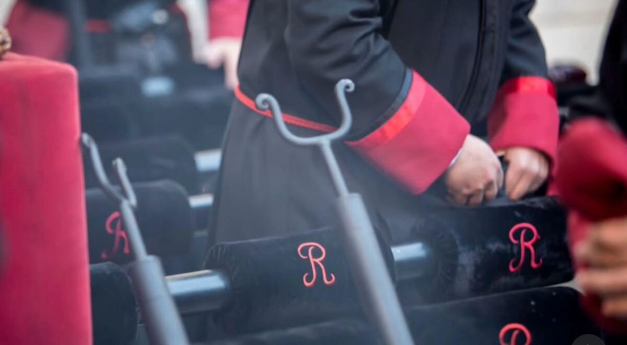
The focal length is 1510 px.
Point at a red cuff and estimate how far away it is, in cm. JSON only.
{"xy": [416, 138], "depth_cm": 264.4}
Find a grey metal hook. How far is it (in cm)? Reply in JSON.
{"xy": [317, 139], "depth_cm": 246.5}
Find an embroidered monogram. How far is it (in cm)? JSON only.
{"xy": [524, 246], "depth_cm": 269.6}
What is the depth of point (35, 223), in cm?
218.5
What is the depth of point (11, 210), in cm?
216.7
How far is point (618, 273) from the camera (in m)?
1.887
